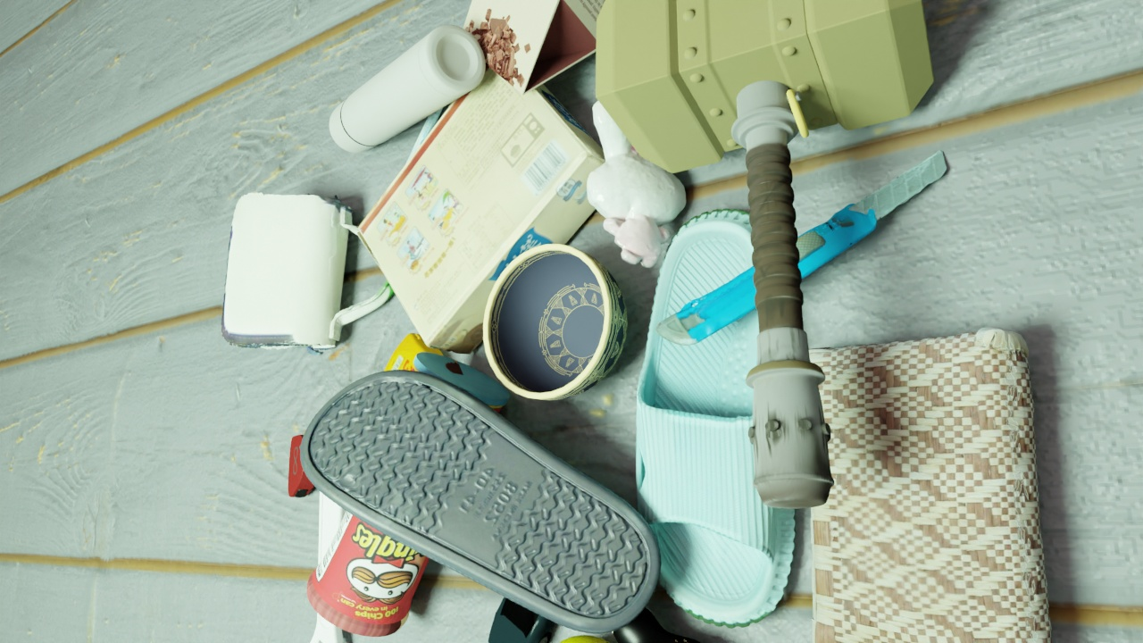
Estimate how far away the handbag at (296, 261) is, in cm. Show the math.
Edge pixels: (224, 289), (392, 289)
Real size: about 16.2 cm
Size in the image = 392 - 224 = 168 px
Focal length: about 820 px
Depth = focal length * real size / size in the image = 820 * 16.2 / 168 = 79.1 cm
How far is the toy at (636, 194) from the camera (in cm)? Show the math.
Edge pixels: (596, 102), (652, 267)
Real size: about 12.5 cm
Size in the image = sqrt((652 - 596)^2 + (267 - 102)^2) = 174 px
Depth = focal length * real size / size in the image = 820 * 12.5 / 174 = 58.9 cm
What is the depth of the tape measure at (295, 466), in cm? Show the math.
Edge pixels: (292, 437), (305, 496)
Real size: about 5.8 cm
Size in the image = sqrt((305 - 292)^2 + (496 - 437)^2) = 60 px
Depth = focal length * real size / size in the image = 820 * 5.8 / 60 = 79.3 cm
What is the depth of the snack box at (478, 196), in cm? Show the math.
Edge pixels: (582, 130), (410, 322)
Real size: about 21.4 cm
Size in the image = sqrt((582 - 410)^2 + (322 - 130)^2) = 258 px
Depth = focal length * real size / size in the image = 820 * 21.4 / 258 = 68.0 cm
